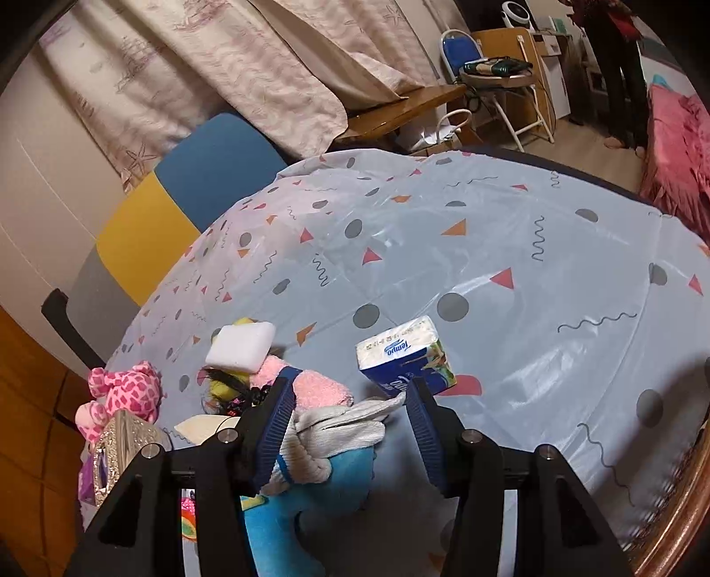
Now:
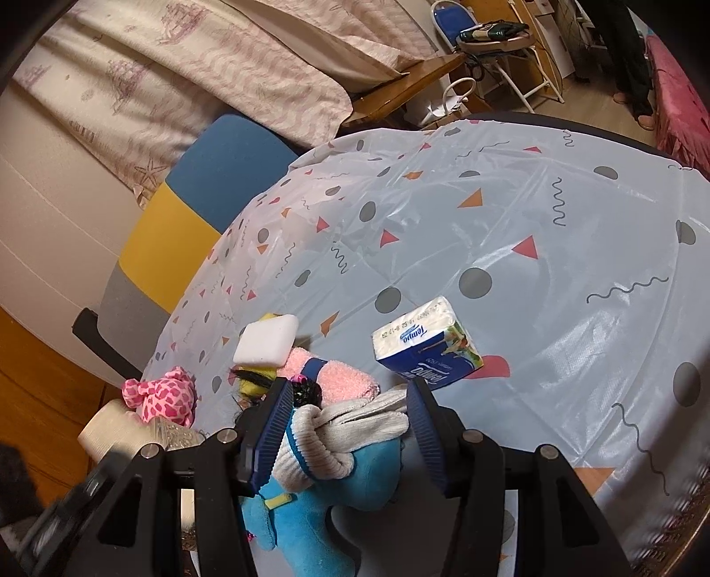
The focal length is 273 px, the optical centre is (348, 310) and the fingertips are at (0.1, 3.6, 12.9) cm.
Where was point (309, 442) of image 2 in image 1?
[292, 446]
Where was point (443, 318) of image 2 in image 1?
[427, 335]
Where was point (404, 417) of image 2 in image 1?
[381, 426]
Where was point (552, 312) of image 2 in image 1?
[524, 339]
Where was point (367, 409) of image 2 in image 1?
[348, 416]
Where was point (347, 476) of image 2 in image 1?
[324, 481]
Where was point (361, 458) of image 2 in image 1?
[337, 464]
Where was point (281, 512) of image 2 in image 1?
[251, 515]
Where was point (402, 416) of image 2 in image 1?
[379, 425]
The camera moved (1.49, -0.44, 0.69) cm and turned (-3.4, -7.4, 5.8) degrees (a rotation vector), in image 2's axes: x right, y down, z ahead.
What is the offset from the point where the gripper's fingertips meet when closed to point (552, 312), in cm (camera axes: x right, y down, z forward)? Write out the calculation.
In image 1: (524, 339)
Lens distortion: too large to triangulate
Depth: about 16.3 cm
Right of the camera: about 15.3 cm
Down from the camera: about 0.2 cm
Offset = (right, down, depth) - fingertips = (15.3, 0.2, 16.3) - (0.1, 3.6, 12.9) = (15.2, -3.4, 3.4) cm
Between the fingers? no
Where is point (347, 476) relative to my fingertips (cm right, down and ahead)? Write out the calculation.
In image 1: (324, 481)
Lens distortion: too large to triangulate
Depth: about 15.7 cm
Right of the camera: about -0.1 cm
Down from the camera: about 11.1 cm
Offset = (right, down, depth) - fingertips = (-0.1, 11.1, 15.7) - (0.1, 3.6, 12.9) = (-0.2, 7.5, 2.8) cm
Between the fingers? no
